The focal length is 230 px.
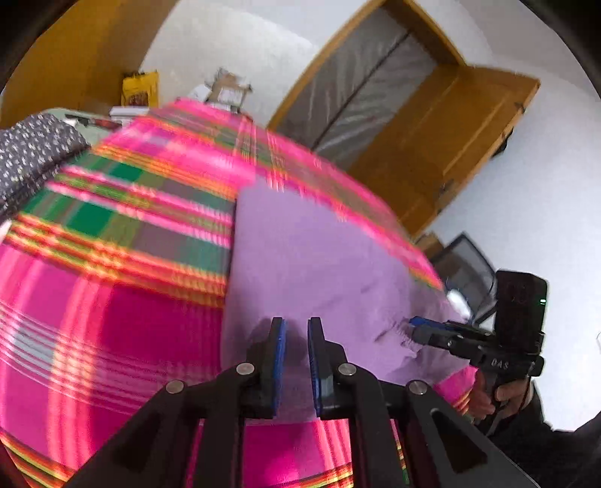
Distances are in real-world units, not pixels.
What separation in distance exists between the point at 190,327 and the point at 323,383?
0.305ft

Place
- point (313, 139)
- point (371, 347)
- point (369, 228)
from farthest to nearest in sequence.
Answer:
point (313, 139), point (369, 228), point (371, 347)

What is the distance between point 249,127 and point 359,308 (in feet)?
1.706

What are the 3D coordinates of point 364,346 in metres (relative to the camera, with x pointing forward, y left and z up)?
(0.188, -0.058, -0.073)

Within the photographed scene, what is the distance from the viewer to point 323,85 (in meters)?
1.305

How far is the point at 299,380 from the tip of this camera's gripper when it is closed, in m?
0.038

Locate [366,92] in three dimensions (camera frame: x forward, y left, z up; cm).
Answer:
(137.0, -52.9, 133.5)

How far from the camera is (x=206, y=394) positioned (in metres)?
0.062

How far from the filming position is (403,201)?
1.181 meters

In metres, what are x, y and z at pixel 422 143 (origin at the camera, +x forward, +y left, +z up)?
(1.161, -0.782, 0.763)

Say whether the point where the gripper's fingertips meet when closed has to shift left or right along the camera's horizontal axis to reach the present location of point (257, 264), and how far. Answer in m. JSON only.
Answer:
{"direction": "left", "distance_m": 0.030}

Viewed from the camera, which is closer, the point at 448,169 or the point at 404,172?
the point at 448,169

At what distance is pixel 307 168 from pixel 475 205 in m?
1.134

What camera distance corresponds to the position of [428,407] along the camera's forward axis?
51 millimetres

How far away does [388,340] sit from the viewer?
0.211 meters

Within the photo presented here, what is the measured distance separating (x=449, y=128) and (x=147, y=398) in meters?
1.578

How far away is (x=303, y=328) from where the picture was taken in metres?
0.158

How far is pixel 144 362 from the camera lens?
0.308 feet

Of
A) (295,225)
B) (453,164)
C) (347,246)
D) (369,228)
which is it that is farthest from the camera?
(453,164)

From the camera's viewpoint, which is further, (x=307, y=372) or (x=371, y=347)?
(x=371, y=347)

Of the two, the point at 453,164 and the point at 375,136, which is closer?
the point at 453,164

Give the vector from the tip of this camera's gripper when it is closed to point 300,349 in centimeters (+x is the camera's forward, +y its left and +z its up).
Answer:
(1.6, -0.2, -2.3)

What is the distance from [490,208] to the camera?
3.029 ft

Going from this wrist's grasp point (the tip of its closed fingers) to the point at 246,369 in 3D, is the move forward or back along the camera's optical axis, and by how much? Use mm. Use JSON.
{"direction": "back", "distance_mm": 59}

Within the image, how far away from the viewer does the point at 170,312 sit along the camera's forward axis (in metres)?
0.123

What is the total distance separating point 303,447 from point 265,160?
413 mm

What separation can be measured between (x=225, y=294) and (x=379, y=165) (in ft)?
5.440
